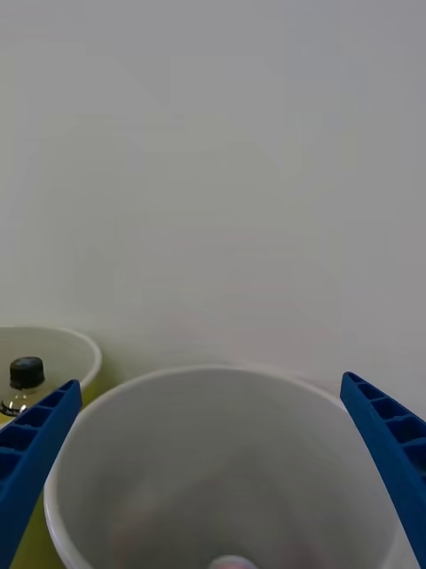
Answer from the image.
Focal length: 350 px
Point to any gray bin. column 221, row 462
